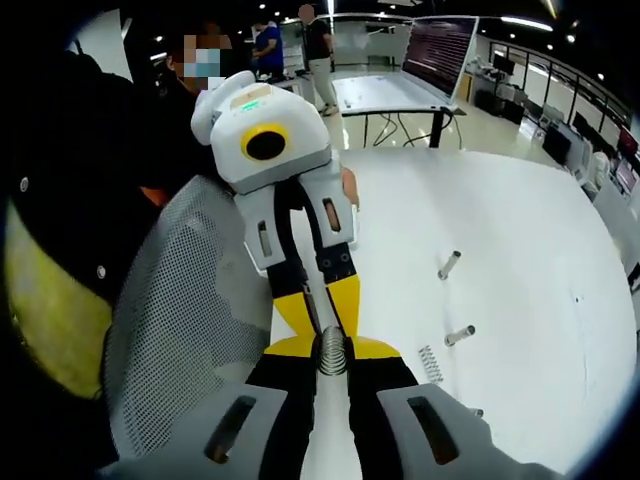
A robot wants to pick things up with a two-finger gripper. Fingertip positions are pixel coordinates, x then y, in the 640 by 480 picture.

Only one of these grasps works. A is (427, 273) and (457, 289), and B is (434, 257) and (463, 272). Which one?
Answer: B

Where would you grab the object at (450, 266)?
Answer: [[447, 256], [450, 276]]

